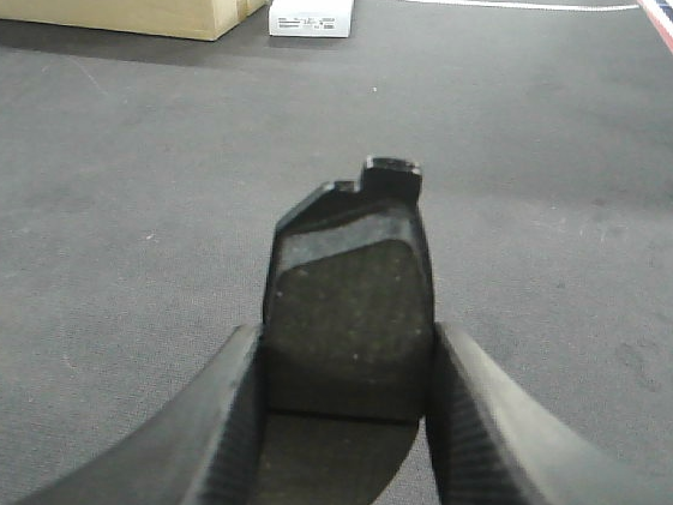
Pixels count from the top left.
[request] does the point at (535,52) sit closer to the lens than the point at (631,480) does
Format: JSON
[reply] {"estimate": false}
[request] Now determine: the point at (638,10) or the point at (647,485), which is farther from the camera? Format: JSON
[reply] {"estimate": "point at (638,10)"}
[request] Does the point at (185,76) appear deeper in the image than the point at (330,456)? Format: JSON
[reply] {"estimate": true}
